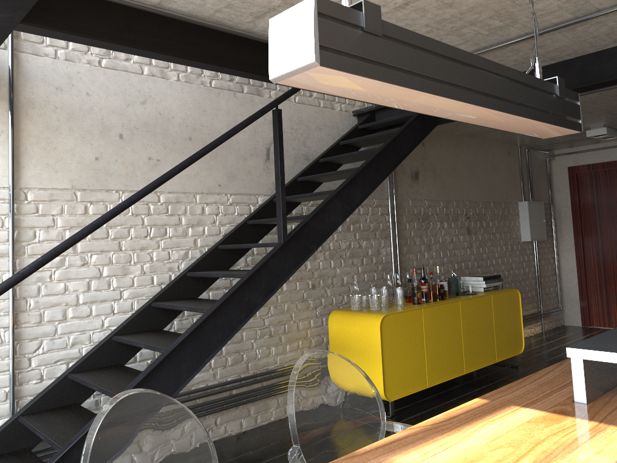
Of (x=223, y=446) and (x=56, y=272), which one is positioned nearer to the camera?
(x=56, y=272)

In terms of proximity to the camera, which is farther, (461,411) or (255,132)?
(255,132)

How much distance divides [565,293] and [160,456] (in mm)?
7360

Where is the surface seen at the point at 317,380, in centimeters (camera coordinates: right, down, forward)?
(3, 52, 192)

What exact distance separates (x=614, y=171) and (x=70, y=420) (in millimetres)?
7100

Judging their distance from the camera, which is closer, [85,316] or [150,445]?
[150,445]

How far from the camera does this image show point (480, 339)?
16.3 ft

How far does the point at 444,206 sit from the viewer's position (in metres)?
5.84

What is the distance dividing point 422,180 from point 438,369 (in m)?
1.99

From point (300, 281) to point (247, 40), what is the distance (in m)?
2.14

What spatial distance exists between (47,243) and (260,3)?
1.84 meters

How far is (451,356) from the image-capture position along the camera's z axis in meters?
4.65

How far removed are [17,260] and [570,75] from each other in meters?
3.62

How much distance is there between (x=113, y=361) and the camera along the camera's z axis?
3128mm

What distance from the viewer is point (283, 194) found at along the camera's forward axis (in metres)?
3.11

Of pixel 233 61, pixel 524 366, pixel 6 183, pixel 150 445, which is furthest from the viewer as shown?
pixel 524 366

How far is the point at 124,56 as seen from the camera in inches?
136

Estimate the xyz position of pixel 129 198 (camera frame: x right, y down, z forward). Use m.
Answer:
(-0.84, -0.15, 2.50)

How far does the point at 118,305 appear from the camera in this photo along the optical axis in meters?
3.38

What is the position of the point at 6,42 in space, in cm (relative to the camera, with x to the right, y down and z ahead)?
(-173, -108, 300)

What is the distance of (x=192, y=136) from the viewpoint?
12.4 ft

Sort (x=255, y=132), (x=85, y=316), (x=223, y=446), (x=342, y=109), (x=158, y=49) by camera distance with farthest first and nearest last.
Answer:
(x=342, y=109) → (x=255, y=132) → (x=223, y=446) → (x=85, y=316) → (x=158, y=49)

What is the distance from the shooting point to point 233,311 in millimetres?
2867
